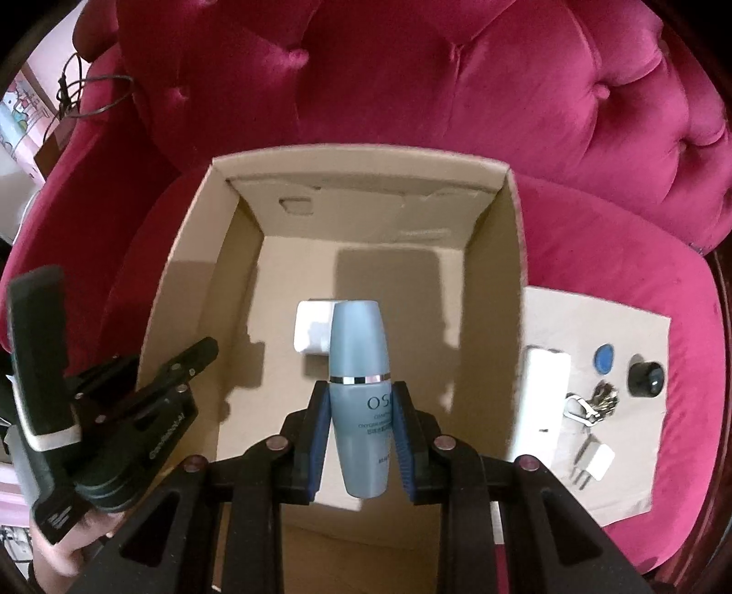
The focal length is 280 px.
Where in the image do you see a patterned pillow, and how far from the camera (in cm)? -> can't see any patterned pillow
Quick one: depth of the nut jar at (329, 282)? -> no nut jar in this image
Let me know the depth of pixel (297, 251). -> 26.7 centimetres
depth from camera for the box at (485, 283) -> 18.2 centimetres
